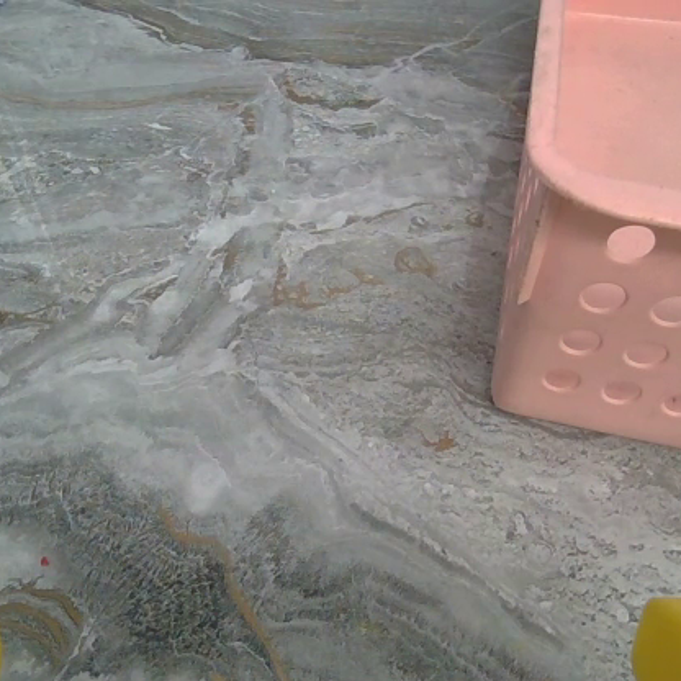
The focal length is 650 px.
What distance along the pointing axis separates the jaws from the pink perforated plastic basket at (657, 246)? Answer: I'd say 5.1 centimetres.
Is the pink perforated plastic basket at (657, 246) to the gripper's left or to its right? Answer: The answer is right.
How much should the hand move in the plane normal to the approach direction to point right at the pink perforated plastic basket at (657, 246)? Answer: Go 6.4 centimetres right and 4.5 centimetres up.
